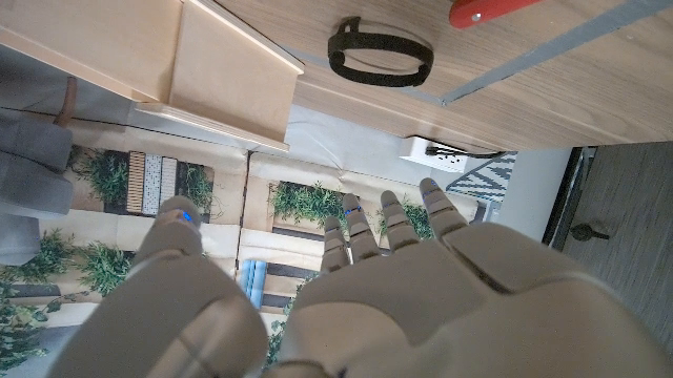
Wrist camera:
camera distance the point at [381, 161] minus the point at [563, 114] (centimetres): 35
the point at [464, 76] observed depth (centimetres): 24
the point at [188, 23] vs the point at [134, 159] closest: point at [188, 23]
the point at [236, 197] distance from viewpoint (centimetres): 59
